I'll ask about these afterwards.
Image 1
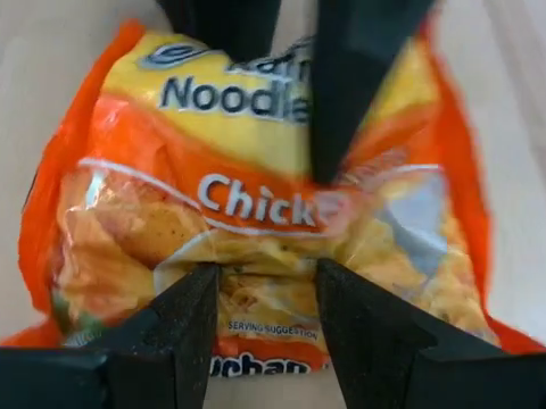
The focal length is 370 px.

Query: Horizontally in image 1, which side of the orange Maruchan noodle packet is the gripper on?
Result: right
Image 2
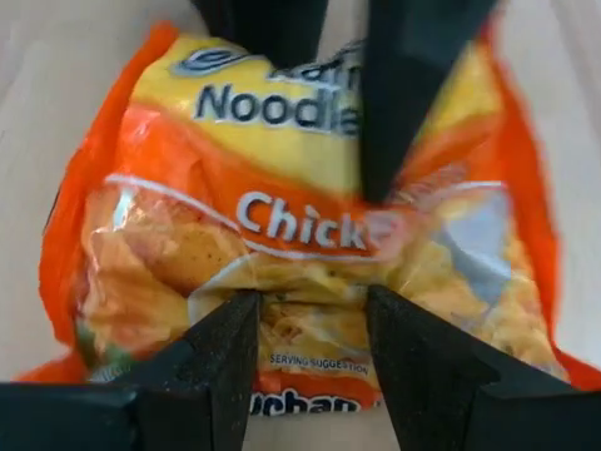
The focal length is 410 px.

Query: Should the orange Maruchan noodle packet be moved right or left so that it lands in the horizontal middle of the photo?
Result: right
